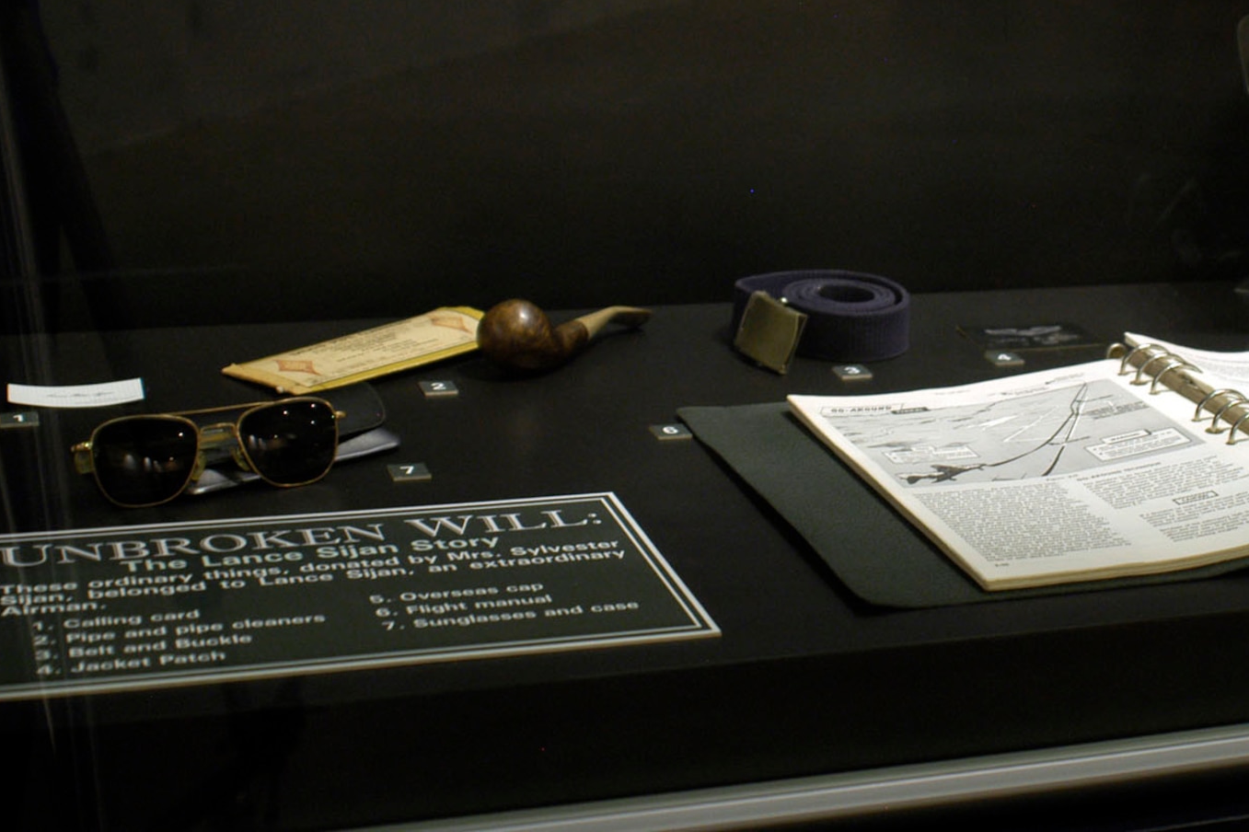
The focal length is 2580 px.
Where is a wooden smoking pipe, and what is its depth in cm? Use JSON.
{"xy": [540, 333], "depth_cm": 150.3}
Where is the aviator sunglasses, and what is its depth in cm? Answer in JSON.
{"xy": [185, 442], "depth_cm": 126.5}
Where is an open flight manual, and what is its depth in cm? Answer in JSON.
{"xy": [1231, 460], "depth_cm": 136.1}
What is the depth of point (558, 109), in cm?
164.3
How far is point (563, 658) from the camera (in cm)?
113.3
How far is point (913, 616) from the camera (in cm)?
119.7
